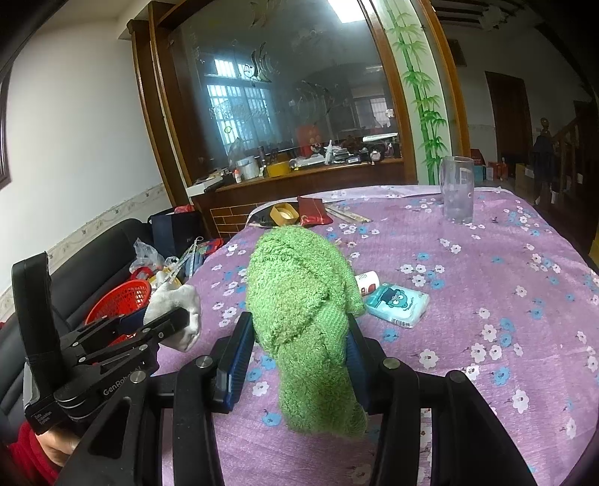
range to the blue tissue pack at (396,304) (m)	0.27
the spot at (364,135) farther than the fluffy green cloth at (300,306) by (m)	0.82
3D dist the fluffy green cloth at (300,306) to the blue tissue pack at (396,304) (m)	0.22
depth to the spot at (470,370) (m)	0.17
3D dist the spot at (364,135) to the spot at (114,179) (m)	1.64
